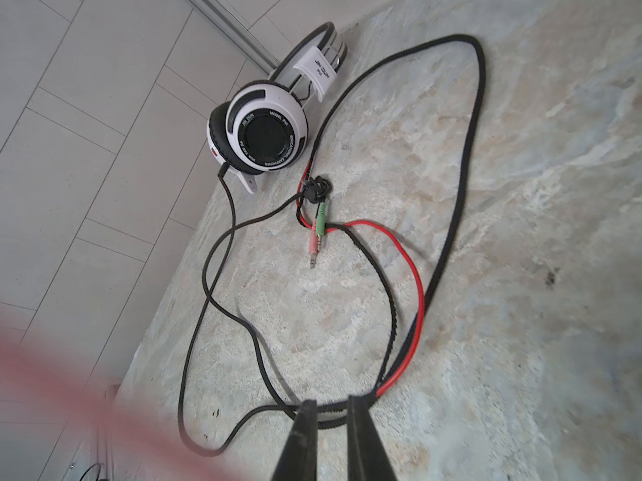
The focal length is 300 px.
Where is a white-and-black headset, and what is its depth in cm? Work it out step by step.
Location: (258, 124)
Endpoints: (219, 162), (338, 68)
Size in pixels = sqrt((338 - 219)^2 + (162 - 68)^2) = 152 px
Real size: about 19.1 cm
Distance from the camera = focal length * real size / size in pixels = 300 * 19.1 / 152 = 37.7 cm
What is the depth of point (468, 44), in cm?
25.7
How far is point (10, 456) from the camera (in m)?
0.554
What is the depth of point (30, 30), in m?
0.474
